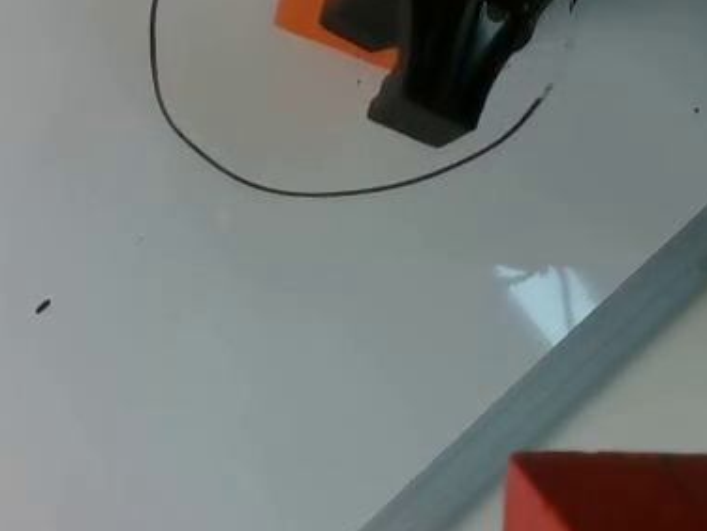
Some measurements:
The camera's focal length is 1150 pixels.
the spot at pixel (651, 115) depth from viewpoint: 40 centimeters
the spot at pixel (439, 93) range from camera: 27 centimeters
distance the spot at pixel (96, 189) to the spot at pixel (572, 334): 17 centimeters
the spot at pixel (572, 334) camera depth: 39 centimeters
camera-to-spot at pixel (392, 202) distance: 39 centimeters
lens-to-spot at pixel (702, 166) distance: 40 centimeters
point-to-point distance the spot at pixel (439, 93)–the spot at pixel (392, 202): 12 centimeters
